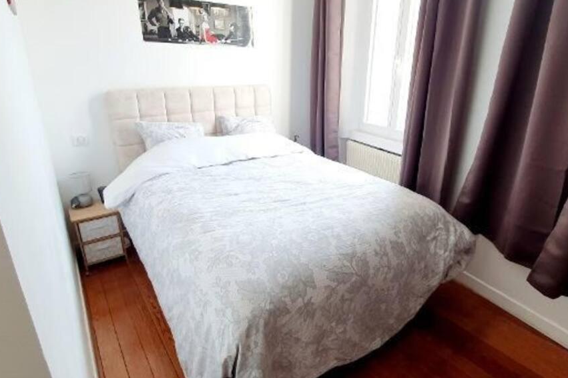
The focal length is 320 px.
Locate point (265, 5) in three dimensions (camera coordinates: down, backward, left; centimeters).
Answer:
(-168, -292, 17)

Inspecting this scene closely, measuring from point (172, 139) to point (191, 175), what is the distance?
48 centimetres

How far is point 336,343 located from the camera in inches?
52.6

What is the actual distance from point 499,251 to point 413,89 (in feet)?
3.86

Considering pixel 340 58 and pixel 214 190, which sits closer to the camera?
pixel 214 190

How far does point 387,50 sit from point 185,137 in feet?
6.29

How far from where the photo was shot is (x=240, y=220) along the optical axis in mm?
1529

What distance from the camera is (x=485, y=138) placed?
5.82 ft

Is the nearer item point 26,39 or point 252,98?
point 26,39

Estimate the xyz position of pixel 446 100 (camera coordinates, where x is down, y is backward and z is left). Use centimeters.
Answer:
(-58, -206, -107)

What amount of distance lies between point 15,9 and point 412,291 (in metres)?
2.57

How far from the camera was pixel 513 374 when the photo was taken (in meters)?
1.56

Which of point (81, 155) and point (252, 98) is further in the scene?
point (252, 98)

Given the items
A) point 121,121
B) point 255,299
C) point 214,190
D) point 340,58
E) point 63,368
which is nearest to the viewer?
point 63,368

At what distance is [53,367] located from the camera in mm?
516

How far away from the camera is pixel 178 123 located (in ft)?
8.71

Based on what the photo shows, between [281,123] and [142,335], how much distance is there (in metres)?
2.28

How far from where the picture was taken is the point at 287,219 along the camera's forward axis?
1.53m

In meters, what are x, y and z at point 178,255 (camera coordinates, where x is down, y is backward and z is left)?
(0.28, -1.40, 0.44)

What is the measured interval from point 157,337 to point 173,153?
1137 mm

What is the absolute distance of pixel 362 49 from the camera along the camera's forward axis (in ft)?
9.85

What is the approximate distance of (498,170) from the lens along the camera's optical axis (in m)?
1.85

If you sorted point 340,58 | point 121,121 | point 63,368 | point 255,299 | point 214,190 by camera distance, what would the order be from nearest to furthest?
point 63,368, point 255,299, point 214,190, point 121,121, point 340,58
